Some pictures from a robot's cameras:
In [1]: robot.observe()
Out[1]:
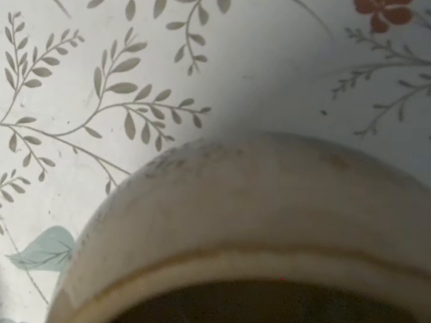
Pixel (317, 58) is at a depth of 14.7 centimetres.
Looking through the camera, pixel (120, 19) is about 14.4 centimetres away.
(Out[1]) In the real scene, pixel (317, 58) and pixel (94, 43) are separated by 7.7 centimetres, point to point.
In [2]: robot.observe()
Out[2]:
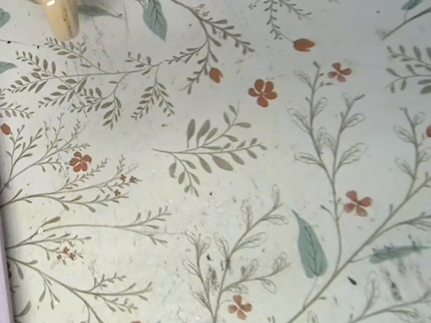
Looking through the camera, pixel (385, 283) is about 26.6 centimetres away.
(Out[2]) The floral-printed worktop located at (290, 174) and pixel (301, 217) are 2.4 centimetres apart.
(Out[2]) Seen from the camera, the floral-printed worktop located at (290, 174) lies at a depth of 27.3 centimetres.
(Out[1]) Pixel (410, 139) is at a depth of 15.1 centimetres.
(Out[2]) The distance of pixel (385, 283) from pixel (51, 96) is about 22.5 centimetres.
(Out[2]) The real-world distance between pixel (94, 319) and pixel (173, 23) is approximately 19.6 centimetres.
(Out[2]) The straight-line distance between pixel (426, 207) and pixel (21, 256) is 24.0 centimetres.
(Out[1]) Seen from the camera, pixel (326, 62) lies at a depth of 14.8 centimetres.
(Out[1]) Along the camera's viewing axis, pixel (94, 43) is 14.5 centimetres out.
